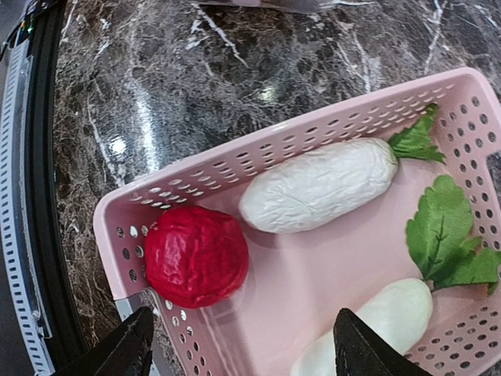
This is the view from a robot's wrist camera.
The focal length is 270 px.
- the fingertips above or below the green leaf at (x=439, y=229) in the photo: below
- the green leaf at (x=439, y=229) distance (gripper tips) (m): 0.19
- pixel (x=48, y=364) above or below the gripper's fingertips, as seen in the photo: below
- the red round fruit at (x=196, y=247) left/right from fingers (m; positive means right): -0.03
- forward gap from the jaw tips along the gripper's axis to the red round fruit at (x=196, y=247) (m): 0.06
